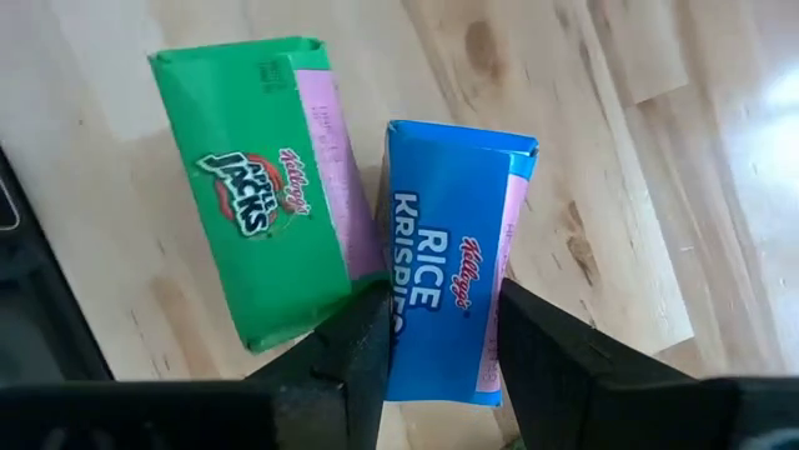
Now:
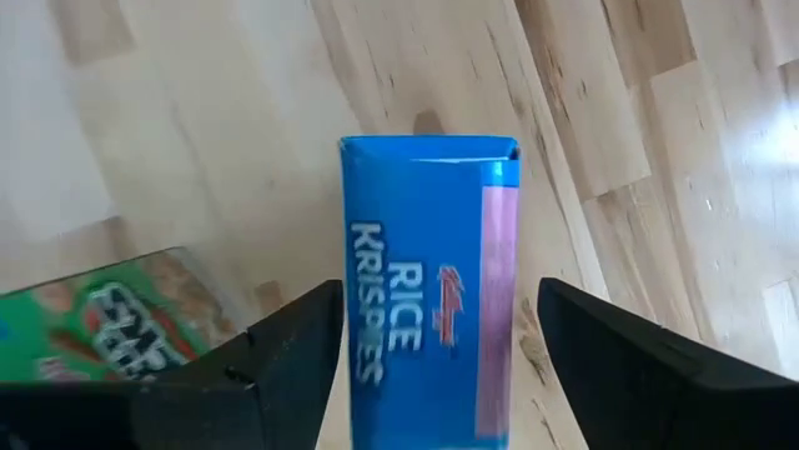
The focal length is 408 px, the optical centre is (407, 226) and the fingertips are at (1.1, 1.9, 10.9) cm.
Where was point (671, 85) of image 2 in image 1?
[707, 4]
